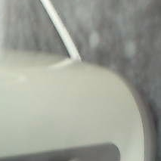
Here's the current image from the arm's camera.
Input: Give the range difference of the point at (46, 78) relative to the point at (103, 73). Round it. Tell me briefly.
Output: Close to -3 centimetres.
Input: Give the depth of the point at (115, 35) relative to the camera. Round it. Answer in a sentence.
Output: Its depth is about 25 centimetres.
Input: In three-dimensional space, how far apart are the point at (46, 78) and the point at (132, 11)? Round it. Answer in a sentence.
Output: I'd say 9 centimetres.
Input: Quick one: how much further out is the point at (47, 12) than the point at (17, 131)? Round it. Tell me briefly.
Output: Looks like 17 centimetres.
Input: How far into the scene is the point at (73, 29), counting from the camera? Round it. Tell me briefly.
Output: Roughly 29 centimetres.
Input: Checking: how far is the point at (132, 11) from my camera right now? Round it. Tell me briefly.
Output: 23 centimetres.
